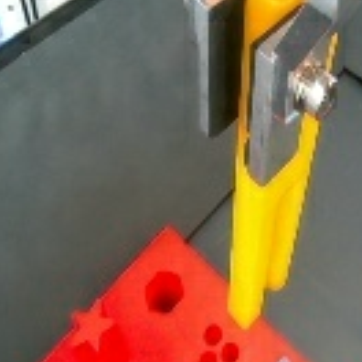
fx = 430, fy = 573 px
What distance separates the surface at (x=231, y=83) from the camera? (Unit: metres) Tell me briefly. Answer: Depth: 0.147 m.
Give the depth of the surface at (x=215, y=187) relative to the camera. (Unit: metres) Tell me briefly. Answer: 0.503 m or so.
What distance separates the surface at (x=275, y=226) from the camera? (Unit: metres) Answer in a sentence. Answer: The depth is 0.220 m.
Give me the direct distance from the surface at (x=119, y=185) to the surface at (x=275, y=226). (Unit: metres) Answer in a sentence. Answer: It's about 0.256 m.
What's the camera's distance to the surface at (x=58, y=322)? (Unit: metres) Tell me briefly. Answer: Depth: 0.415 m.
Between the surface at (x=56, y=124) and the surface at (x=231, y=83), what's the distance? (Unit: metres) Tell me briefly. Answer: About 0.307 m apart.
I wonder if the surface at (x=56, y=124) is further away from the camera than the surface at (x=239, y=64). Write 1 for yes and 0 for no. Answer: 1
